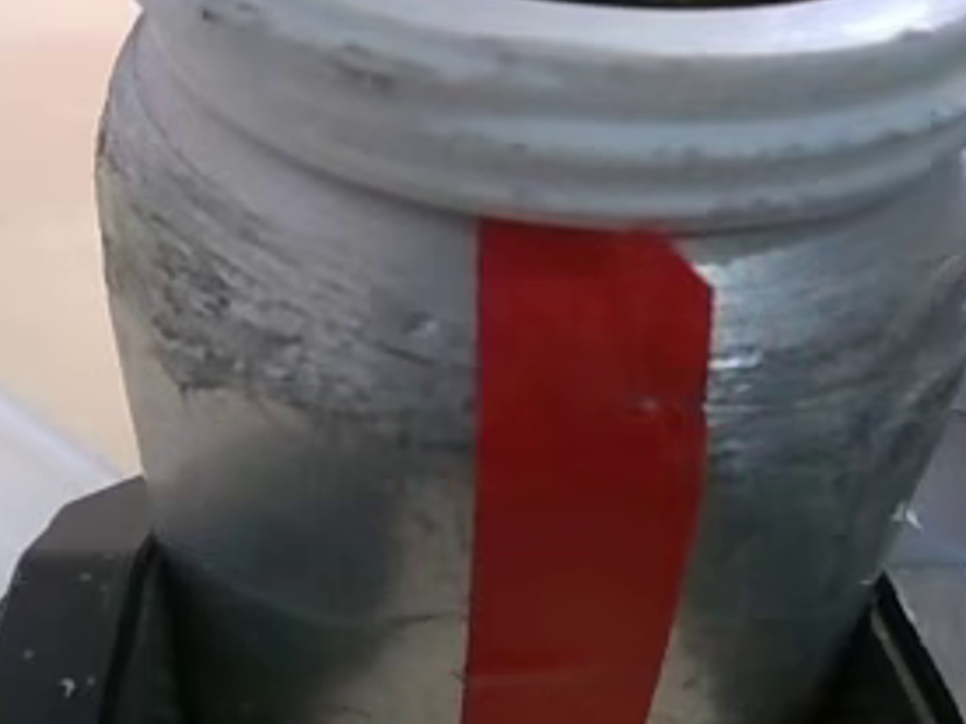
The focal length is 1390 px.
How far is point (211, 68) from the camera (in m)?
0.06
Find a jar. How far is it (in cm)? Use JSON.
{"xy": [568, 64], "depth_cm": 5.2}
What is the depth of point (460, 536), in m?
0.06
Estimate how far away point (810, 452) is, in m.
0.06
